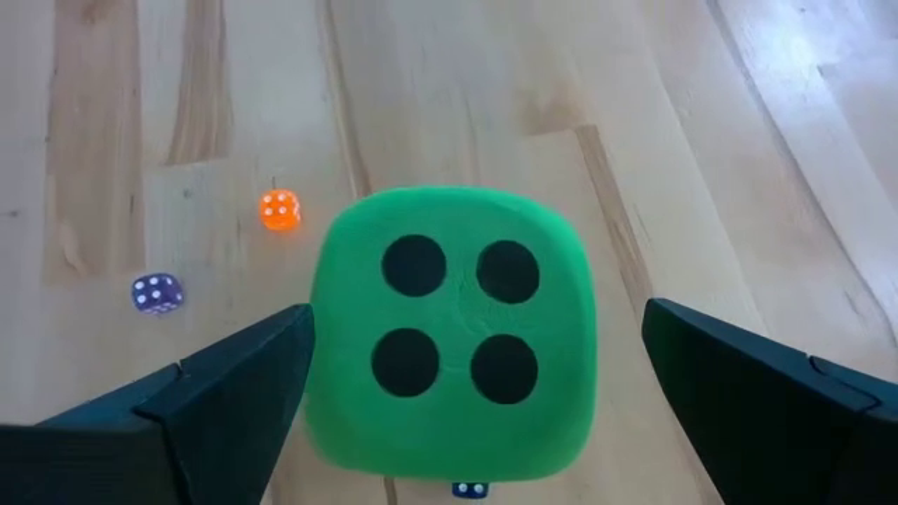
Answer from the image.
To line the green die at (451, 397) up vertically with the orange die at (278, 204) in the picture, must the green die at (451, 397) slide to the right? no
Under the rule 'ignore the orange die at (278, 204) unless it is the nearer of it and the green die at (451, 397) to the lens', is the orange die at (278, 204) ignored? yes
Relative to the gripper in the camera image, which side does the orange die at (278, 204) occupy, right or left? left
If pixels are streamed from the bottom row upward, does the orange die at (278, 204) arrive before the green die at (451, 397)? no
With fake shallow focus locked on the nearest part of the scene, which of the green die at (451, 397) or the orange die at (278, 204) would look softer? the orange die
